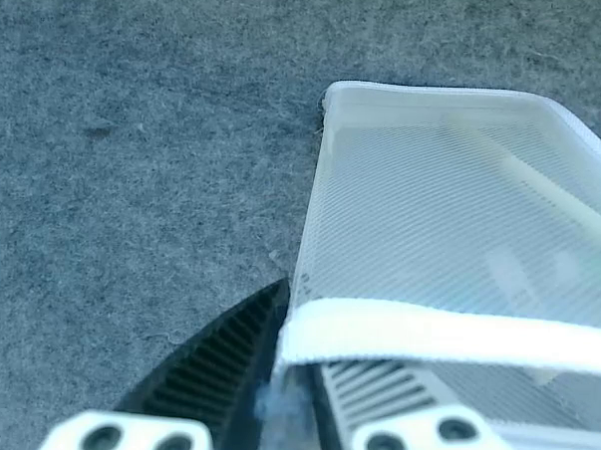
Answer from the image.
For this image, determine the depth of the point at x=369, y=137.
Around 0.268 meters.
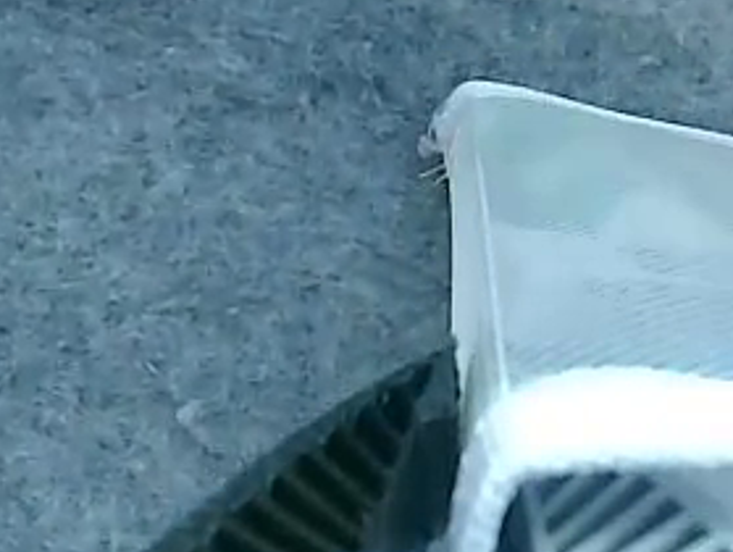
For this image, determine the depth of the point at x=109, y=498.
Around 0.299 meters.
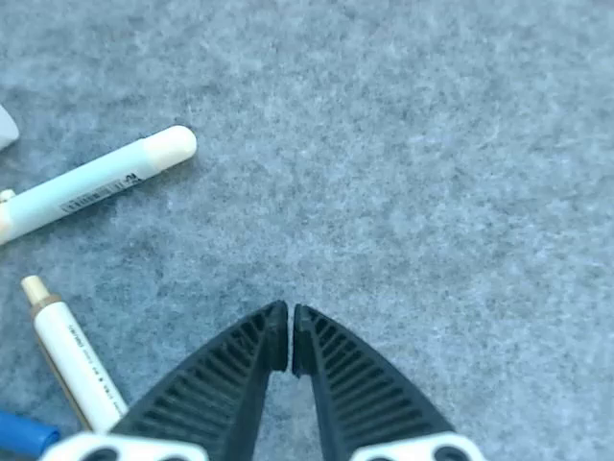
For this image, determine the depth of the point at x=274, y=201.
Around 0.144 meters.
